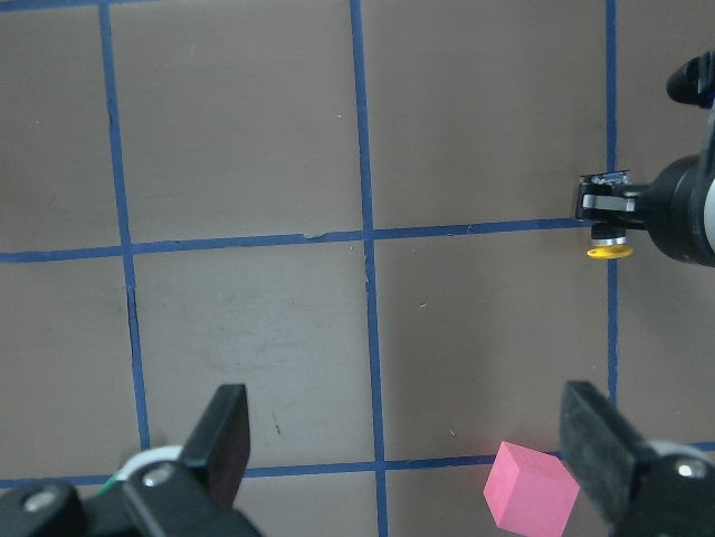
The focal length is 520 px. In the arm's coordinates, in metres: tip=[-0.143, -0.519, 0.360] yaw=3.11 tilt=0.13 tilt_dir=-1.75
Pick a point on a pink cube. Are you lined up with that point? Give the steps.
Pink cube: at (530, 491)
Going straight down, the gripper lands at: (380, 278)
Offset right in the image ≈ 0.129 m
Offset up in the image ≈ -0.184 m
Image right, in the arm's axes = (cos(yaw), sin(yaw)) = (cos(3.11), sin(3.11)) = (-1.000, 0.032)
Image up, in the arm's axes = (-sin(yaw), cos(yaw)) = (-0.032, -1.000)
Move = offset right × image right + offset up × image up = 0.129 × (-1.000, 0.032) + (-0.184) × (-0.032, -1.000) = (-0.123, 0.188) m
Target = tip + move = (-0.143, -0.519) + (-0.123, 0.188) = (-0.266, -0.331) m
Distance to move = √((-0.123)² + 0.188²) = 0.225 m
Lined up (within 0.02 m)? 0.225 ≥ 0.02, so no
